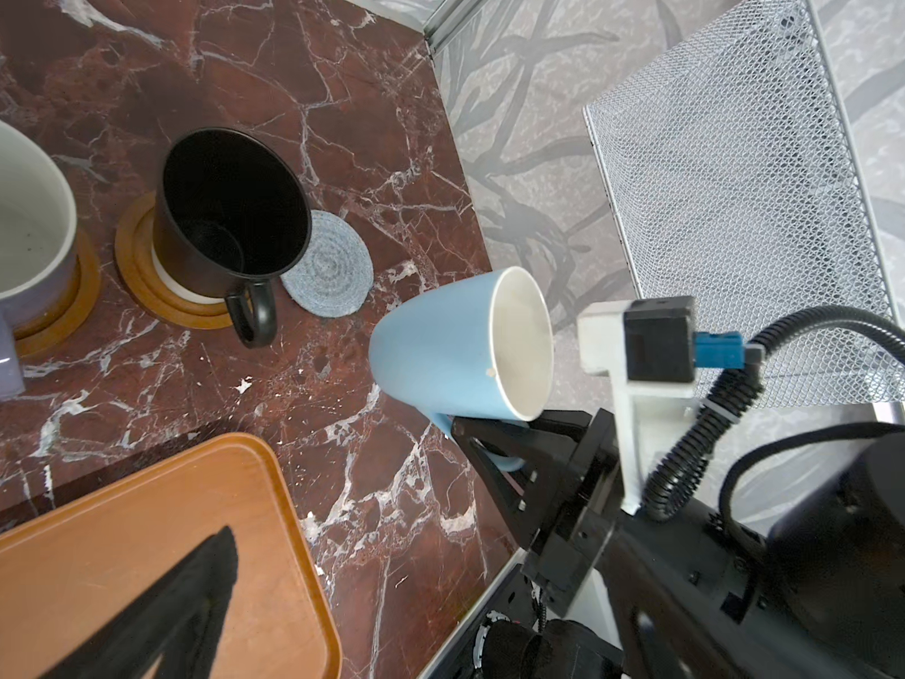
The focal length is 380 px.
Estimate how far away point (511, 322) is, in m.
0.26
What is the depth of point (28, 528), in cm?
21.5
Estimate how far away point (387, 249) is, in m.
0.46
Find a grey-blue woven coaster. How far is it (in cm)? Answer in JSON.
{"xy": [330, 267], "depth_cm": 38.9}
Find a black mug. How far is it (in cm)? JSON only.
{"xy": [229, 218], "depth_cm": 30.4}
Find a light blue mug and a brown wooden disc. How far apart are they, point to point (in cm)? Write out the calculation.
Light blue mug: at (441, 352), depth: about 21.2 cm
Brown wooden disc: at (135, 258), depth: about 27.5 cm
Gap across the image: about 22.6 cm
Depth gap = 27.5 - 21.2 = 6.3 cm
Total distance = sqrt(gap across the image^2 + depth gap^2) = sqrt(22.6^2 + 6.3^2) = 23.5 cm
